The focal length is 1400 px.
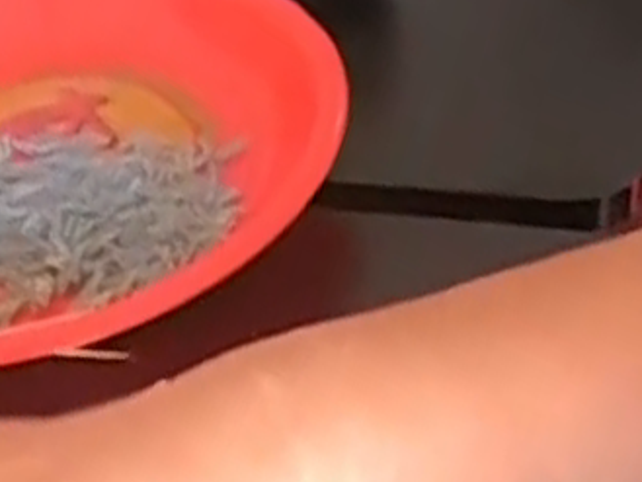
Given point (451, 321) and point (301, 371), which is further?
point (451, 321)

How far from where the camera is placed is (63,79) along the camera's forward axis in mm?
535

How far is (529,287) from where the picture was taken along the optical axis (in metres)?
0.31

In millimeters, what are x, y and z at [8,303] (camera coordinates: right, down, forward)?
(-100, 20, 446)

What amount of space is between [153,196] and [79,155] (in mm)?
35

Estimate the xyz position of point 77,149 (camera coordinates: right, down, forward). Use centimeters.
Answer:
(-8.7, -3.3, 49.4)

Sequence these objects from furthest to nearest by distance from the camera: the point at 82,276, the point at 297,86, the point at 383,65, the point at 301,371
the point at 383,65 > the point at 297,86 > the point at 82,276 > the point at 301,371

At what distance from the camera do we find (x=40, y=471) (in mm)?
242

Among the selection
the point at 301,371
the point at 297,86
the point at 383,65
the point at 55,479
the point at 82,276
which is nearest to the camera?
the point at 55,479

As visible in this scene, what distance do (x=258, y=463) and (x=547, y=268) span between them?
0.10 metres

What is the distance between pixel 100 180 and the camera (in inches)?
18.83

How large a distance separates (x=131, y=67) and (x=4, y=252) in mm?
110

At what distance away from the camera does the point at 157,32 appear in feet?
1.77

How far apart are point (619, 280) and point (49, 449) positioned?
141mm

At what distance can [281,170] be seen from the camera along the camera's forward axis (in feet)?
1.54

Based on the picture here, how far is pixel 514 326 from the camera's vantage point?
11.86 inches

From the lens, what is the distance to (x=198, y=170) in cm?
48.7

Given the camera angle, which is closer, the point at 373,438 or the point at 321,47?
the point at 373,438

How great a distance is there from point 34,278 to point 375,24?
268 millimetres

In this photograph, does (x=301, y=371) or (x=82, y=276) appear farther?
(x=82, y=276)

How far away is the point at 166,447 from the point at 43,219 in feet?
0.75

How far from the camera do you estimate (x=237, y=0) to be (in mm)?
533

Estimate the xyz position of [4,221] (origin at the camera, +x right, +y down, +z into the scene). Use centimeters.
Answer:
(-10.6, -0.7, 46.7)
